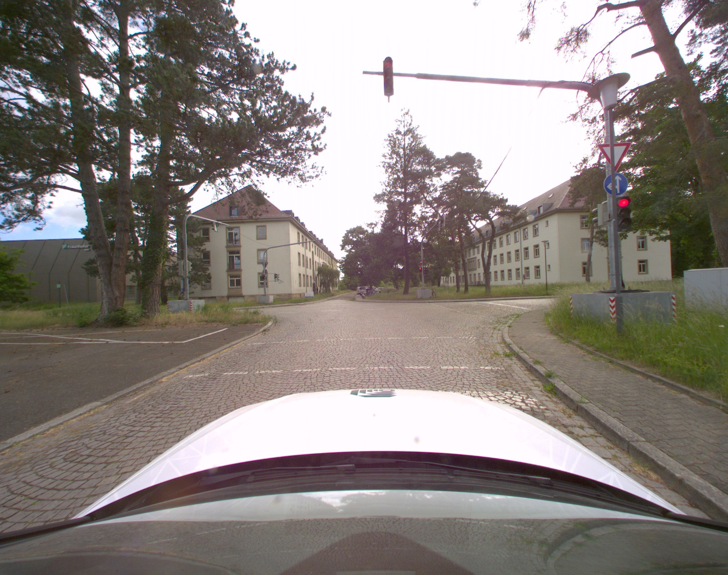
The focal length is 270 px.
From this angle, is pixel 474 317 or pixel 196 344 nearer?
pixel 196 344

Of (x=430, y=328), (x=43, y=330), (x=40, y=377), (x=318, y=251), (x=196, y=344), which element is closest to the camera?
(x=40, y=377)

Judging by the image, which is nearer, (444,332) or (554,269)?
(444,332)

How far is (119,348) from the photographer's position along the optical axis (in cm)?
785

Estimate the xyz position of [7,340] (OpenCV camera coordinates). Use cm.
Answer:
(-1212, 183, 913)

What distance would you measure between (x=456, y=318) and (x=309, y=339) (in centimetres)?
719

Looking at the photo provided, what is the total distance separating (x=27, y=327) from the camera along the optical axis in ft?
39.6

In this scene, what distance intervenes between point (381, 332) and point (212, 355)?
4.96 m

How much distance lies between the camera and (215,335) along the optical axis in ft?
31.9

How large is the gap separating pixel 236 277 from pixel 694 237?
4834 cm

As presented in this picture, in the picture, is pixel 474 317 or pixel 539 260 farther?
pixel 539 260

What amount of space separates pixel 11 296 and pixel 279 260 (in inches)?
1085

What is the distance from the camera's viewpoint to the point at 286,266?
1578 inches

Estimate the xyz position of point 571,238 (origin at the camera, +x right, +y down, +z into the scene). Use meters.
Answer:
(30.16, -6.91, 40.51)

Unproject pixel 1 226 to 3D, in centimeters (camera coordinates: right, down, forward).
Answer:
(-1772, -281, 1313)

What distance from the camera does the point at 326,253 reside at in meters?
77.1

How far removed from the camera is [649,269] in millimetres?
40534

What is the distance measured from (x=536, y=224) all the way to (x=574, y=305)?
150 feet

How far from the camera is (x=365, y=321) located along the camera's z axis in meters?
12.3

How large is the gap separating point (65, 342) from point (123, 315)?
3.86 meters

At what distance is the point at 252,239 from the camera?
40.1 meters

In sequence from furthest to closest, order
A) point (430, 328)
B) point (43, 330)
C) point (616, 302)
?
1. point (43, 330)
2. point (430, 328)
3. point (616, 302)

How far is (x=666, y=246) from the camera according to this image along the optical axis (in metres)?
40.6
